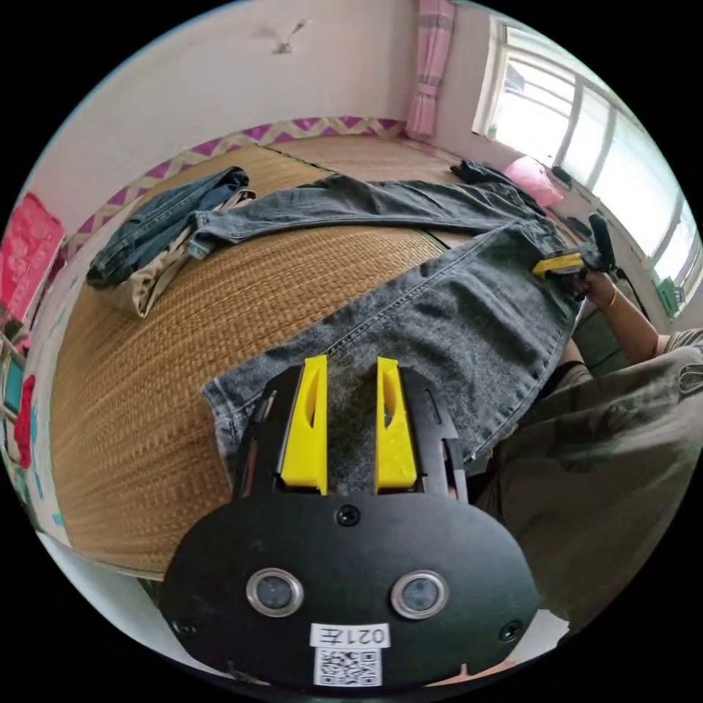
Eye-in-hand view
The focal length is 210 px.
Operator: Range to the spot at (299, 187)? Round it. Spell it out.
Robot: Thirty-seven centimetres
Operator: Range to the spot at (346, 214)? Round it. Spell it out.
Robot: Thirty-two centimetres
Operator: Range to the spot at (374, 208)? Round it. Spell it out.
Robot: Thirty-four centimetres
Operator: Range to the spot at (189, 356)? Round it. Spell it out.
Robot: Nineteen centimetres
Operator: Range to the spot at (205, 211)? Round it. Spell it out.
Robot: Twenty-seven centimetres
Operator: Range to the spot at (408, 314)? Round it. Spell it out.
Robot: Twenty-two centimetres
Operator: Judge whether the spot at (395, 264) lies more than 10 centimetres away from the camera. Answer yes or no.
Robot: Yes
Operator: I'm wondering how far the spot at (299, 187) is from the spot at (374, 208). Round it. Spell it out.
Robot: Nineteen centimetres
